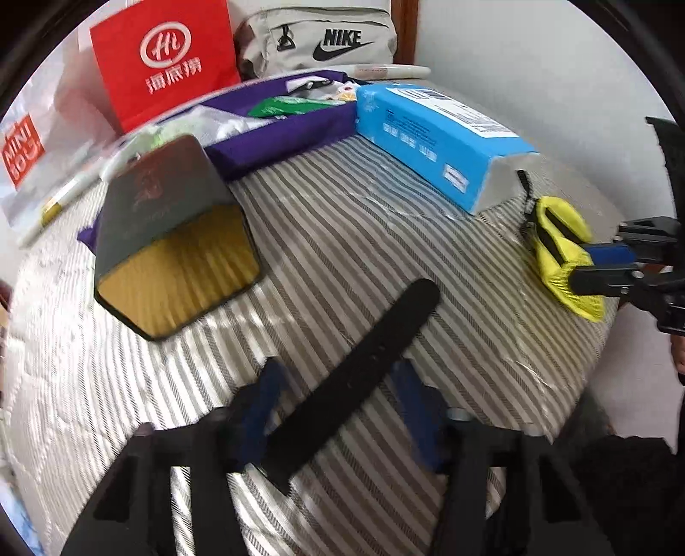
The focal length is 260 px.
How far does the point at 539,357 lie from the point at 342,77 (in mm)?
429

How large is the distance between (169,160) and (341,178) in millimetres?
133

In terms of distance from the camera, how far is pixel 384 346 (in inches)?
5.02

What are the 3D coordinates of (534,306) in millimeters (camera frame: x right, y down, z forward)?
(131, 6, 140)

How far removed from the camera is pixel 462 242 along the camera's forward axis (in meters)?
0.164

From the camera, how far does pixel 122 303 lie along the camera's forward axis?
9.1 centimetres

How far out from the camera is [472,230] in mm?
171

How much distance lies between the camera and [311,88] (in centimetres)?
25.6

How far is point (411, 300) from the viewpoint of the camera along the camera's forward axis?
0.461 ft

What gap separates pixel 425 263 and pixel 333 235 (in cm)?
6.1

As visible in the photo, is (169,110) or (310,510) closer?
(310,510)

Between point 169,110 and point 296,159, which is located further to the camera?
point 169,110

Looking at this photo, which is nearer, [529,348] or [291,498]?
[291,498]

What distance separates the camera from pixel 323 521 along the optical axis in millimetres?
86

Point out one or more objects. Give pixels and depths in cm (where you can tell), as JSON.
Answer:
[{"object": "blue tissue pack", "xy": [437, 137], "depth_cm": 15.4}, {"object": "Nike bag", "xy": [325, 37]}, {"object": "pouch", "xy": [560, 252], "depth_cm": 11.6}, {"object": "red bag", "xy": [166, 60]}, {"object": "black strap", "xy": [355, 372], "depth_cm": 12.1}]

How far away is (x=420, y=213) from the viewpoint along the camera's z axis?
0.578 ft

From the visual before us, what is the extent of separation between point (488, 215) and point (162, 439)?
0.243 m

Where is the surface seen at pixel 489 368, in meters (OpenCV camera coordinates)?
(0.081, 0.038, 0.121)
